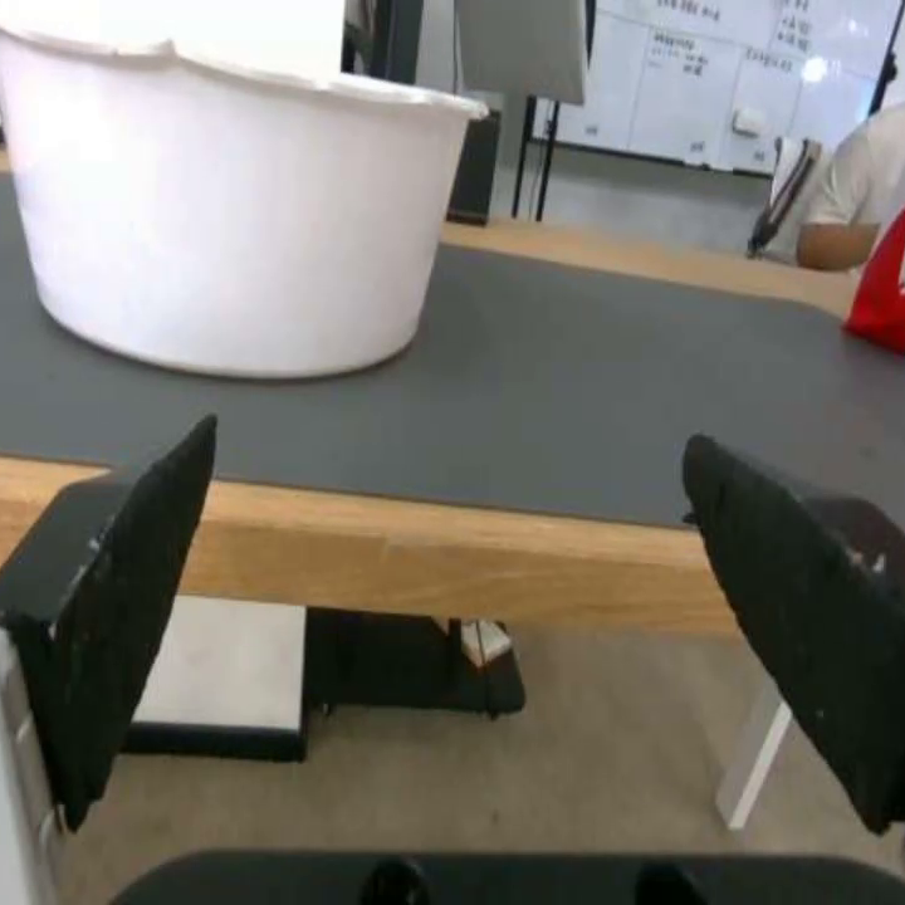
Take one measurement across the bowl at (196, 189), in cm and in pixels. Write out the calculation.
Actual span ≈ 18.6 cm
Edge pixels: (14, 189), (451, 189)
Span in pixels = 451 − 14 = 437 px
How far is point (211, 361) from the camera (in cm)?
25.6
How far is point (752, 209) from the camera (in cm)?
317.6
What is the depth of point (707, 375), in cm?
37.4
